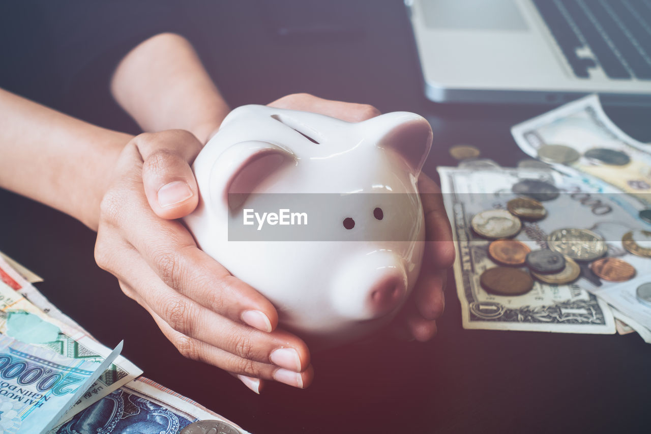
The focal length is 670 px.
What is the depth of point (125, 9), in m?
0.466
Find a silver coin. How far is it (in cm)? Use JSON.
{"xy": [210, 428], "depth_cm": 26.2}
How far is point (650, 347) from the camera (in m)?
0.312
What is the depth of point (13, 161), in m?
0.370
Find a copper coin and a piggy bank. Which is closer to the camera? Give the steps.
Copper coin: pixel (506, 281), depth: about 34.5 cm
Piggy bank: pixel (333, 204), depth: about 25.2 cm
Compare the depths: 25.2 < 34.5
Answer: piggy bank
